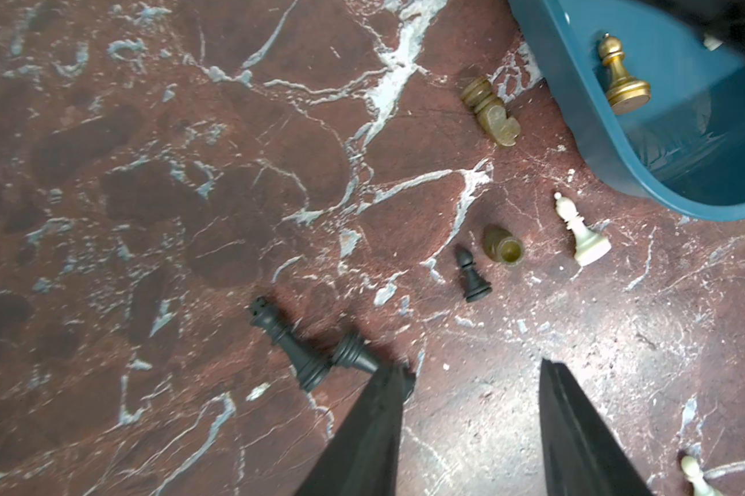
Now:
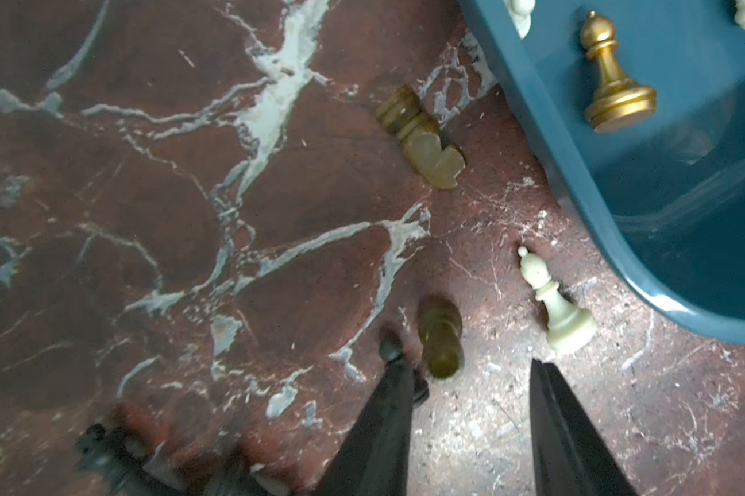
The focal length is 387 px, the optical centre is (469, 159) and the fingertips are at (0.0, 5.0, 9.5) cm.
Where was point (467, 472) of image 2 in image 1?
[514, 357]
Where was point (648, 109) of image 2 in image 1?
[645, 96]
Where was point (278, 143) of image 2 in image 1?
[392, 111]
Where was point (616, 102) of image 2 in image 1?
[624, 90]
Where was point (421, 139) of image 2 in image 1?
[493, 110]
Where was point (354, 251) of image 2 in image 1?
[440, 189]
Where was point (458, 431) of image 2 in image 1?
[509, 326]
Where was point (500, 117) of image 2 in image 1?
[542, 102]
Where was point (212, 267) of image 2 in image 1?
[343, 194]
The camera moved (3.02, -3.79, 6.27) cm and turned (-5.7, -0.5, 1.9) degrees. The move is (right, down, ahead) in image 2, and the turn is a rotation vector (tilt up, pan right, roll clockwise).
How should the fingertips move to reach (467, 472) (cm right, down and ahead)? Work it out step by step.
Match in image 1: (514, 357)
Lens distortion: small
Without the rotation = (514, 357) rotated by (5.7, 0.5, -1.9) degrees = (521, 309)
Parallax in y = 309 - 472 = -163 px
Pixels from centre = 309 - 159 = 150 px
Depth = (focal length * move down - pixels from centre * move ahead) / parallax = (387 * (-3.79) - 150 * 6.27) / (-163) = (-1466.73 - 940.5) / (-163) = -2407.23 / (-163) = 14.8 cm
Right of the camera ~ -0.1 cm
Down from the camera ~ 11.3 cm
Offset = (right, down, depth) - fingertips = (-0.1, 11.3, 14.8) - (0.0, 5.0, 9.5) = (-0.1, 6.3, 5.3) cm
If I closed now, would that point be between the fingertips? no
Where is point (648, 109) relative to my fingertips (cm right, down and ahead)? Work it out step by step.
Match in image 1: (645, 96)
Lens distortion: small
Without the rotation = (645, 96) rotated by (5.7, 0.5, -1.9) degrees = (650, 49)
Parallax in y = 49 - 109 = -60 px
Pixels from centre = 49 - 159 = -110 px
Depth = (focal length * move down - pixels from centre * move ahead) / parallax = (387 * (-3.79) - (-110) * 6.27) / (-60) = (-1466.73 - (-689.7)) / (-60) = -777.03 / (-60) = 13.0 cm
Right of the camera = (x - centre x) * depth / focal length = (648 - 469) * 13.0 / 387 = 6.0 cm
Down from the camera = (y - centre y) * depth / focal length = (109 - 159) * 13.0 / 387 = -1.7 cm
Offset = (right, down, depth) - fingertips = (6.0, -1.7, 13.0) - (0.0, 5.0, 9.5) = (6.0, -6.7, 3.5) cm
If I closed now, would that point be between the fingertips? no
